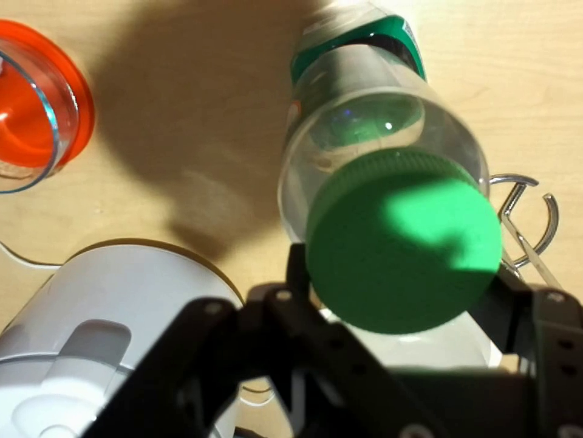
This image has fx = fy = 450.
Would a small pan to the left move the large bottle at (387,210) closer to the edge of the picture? Yes
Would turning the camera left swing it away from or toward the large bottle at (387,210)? Away from
